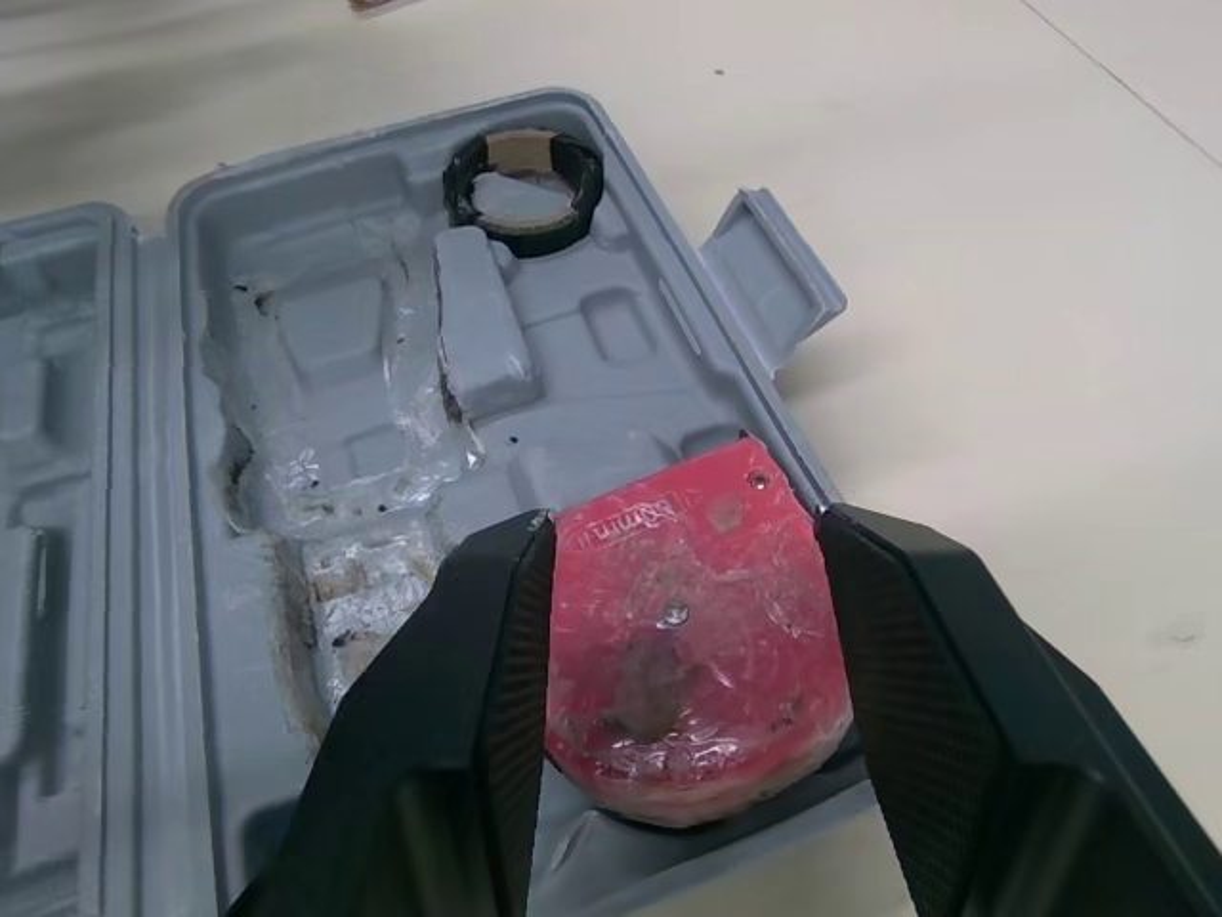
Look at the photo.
Edge to edge, how wide is the black tape roll?
4.3 centimeters or so.

i need the depth for the black tape roll
Close to 21.4 centimeters.

